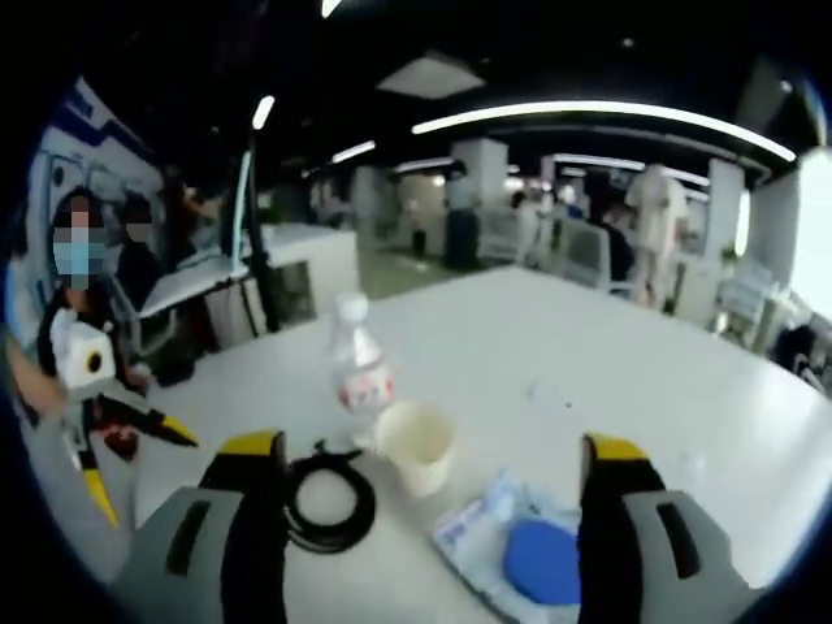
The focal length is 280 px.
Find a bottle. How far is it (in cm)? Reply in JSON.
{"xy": [362, 376], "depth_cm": 24.3}
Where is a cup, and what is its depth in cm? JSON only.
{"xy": [411, 432], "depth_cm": 24.8}
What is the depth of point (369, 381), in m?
0.248
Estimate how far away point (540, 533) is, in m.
0.172
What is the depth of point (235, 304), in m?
1.493
